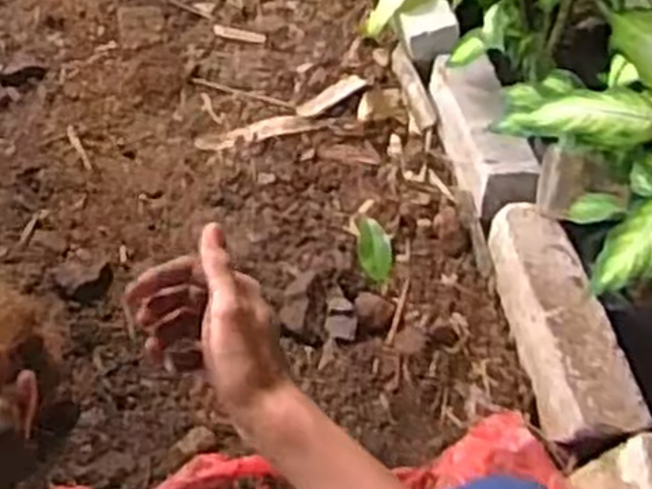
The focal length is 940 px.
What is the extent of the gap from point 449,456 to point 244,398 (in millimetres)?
624

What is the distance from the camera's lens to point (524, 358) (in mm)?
1186

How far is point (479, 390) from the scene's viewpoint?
118.4cm

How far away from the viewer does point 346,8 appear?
60.64 inches

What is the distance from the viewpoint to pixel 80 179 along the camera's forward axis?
1348 millimetres

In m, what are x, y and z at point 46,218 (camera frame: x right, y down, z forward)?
(-0.394, -0.037, 1.297)

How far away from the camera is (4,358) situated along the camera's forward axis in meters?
1.091

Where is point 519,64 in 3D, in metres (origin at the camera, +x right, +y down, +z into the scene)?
(0.251, -0.238, 1.238)

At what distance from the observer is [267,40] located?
1.556m

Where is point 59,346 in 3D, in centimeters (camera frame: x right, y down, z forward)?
(-33.6, 12.6, 117.5)

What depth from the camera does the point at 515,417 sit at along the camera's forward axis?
1129 mm

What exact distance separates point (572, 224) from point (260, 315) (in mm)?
653

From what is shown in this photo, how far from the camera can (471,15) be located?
1328mm

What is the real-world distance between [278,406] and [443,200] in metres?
0.785

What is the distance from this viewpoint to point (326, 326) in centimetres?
121.3
